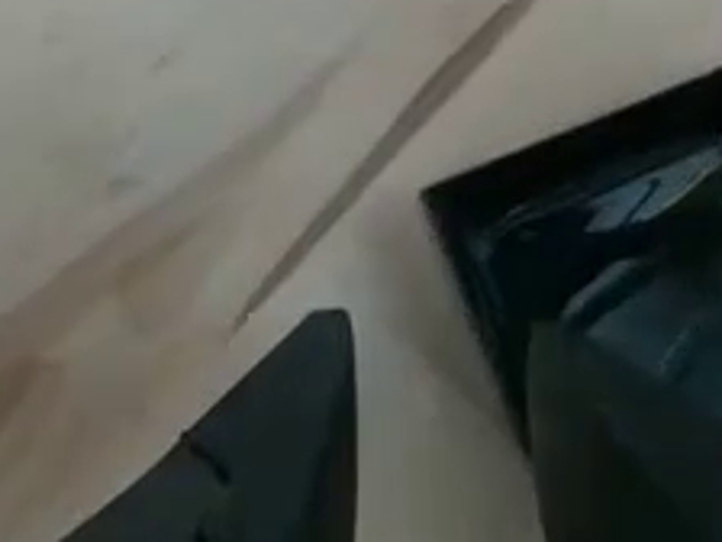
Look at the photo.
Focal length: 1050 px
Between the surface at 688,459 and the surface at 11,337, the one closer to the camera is the surface at 688,459.
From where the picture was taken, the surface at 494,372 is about 0.14 meters away.
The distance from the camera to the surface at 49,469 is 0.12 meters.
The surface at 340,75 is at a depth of 0.14 meters.
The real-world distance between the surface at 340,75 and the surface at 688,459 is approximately 0.08 meters.
